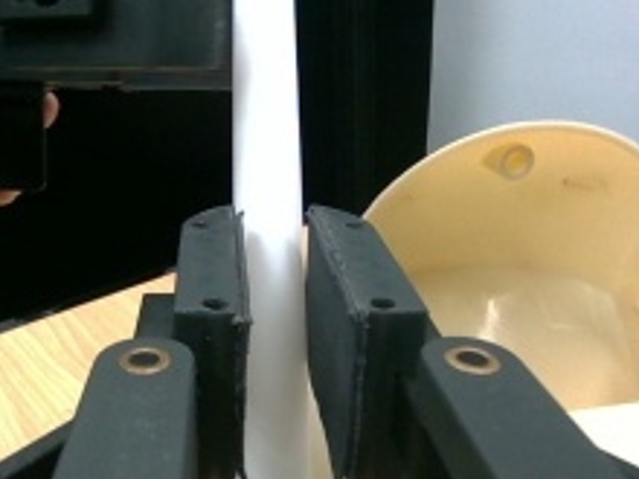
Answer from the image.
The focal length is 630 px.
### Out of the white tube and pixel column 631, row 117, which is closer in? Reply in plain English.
Going with the white tube.

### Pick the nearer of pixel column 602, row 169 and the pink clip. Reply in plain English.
I can't see the pink clip here.

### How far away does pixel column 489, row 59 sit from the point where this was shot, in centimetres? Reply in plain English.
The camera is 177.2cm from pixel column 489, row 59.

